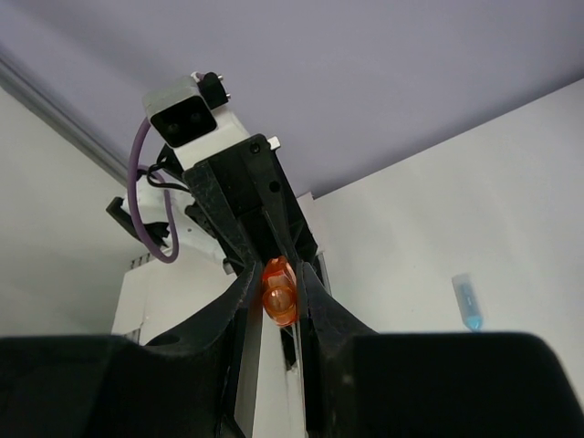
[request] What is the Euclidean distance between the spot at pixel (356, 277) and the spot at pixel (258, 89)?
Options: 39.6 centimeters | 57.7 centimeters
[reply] 39.6 centimeters
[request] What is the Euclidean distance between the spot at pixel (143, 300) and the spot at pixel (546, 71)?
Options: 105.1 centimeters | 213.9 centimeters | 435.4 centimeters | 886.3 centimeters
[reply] 105.1 centimeters
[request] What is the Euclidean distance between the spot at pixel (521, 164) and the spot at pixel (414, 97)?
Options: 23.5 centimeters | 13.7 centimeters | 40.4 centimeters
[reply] 23.5 centimeters
